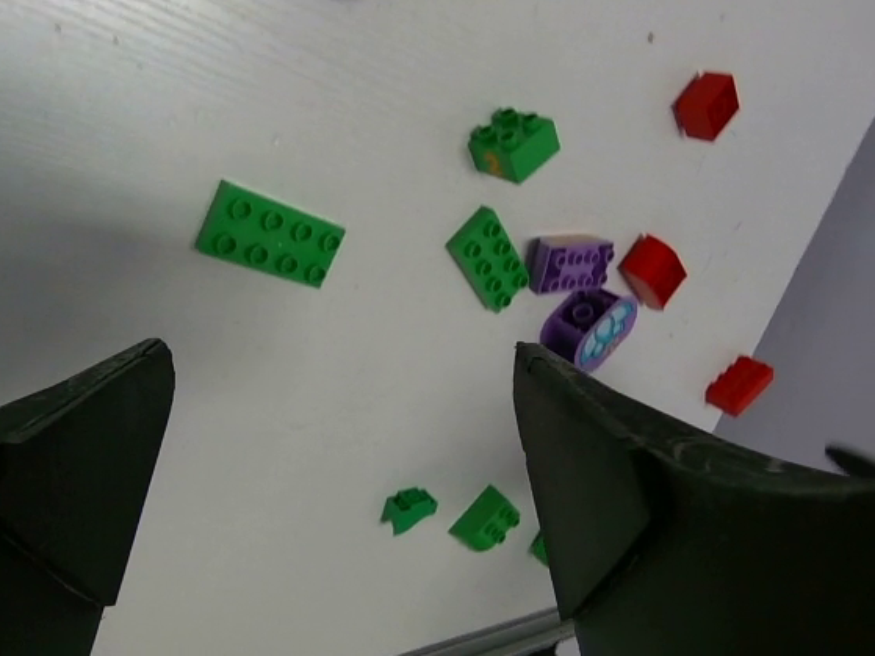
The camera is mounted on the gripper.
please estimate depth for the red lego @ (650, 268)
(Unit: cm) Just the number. 43.5
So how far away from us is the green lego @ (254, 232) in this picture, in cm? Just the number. 26.4
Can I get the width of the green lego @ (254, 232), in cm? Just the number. 2.9
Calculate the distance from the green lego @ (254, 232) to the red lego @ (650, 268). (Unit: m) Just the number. 0.304
